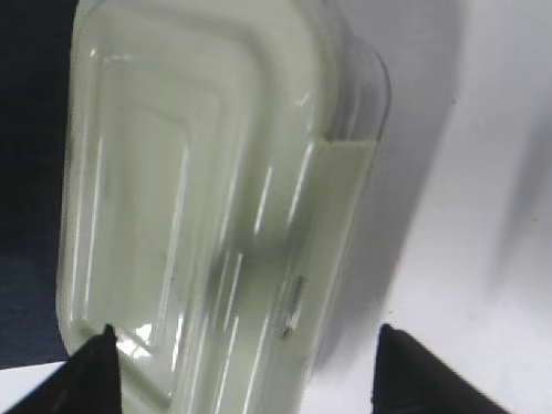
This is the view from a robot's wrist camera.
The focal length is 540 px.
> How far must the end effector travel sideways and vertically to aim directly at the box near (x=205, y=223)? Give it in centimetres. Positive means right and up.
[-1.0, +2.0]
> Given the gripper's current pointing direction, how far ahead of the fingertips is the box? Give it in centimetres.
3.2
